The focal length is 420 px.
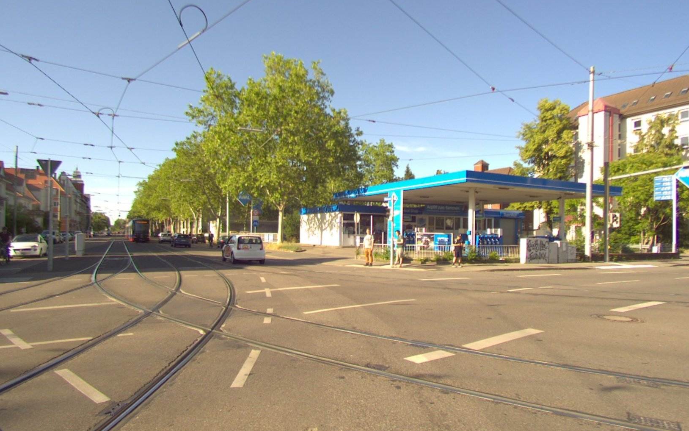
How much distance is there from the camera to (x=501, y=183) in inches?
1047

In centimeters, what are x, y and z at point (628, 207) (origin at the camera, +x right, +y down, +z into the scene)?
(2837, -79, 4317)

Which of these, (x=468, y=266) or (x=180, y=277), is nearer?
(x=180, y=277)

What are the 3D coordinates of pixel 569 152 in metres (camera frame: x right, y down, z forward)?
(29.09, -7.84, 55.91)

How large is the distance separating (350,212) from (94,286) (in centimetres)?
3024

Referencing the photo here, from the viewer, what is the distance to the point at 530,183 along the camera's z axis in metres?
27.9

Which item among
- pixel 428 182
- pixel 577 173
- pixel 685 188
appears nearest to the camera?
pixel 428 182

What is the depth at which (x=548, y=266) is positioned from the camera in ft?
73.2

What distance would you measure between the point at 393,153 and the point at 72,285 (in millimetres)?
72162

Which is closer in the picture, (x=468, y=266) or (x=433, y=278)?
(x=433, y=278)

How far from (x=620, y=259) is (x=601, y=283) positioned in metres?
18.6

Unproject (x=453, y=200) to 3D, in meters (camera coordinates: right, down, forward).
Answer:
(9.96, -1.35, 38.93)

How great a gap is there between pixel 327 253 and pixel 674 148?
134ft

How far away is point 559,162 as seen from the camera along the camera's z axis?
57.4 metres

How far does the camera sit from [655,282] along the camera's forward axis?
1494 centimetres

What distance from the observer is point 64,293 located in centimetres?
939

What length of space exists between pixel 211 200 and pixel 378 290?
162 feet

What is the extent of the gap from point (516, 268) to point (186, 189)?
4331 centimetres

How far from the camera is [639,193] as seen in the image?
133 feet

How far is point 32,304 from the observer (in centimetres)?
787

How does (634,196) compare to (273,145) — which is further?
(634,196)

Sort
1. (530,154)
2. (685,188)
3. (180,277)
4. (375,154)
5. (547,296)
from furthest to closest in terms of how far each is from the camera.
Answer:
(375,154) > (530,154) > (685,188) > (180,277) > (547,296)

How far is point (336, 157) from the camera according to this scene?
35.6 m
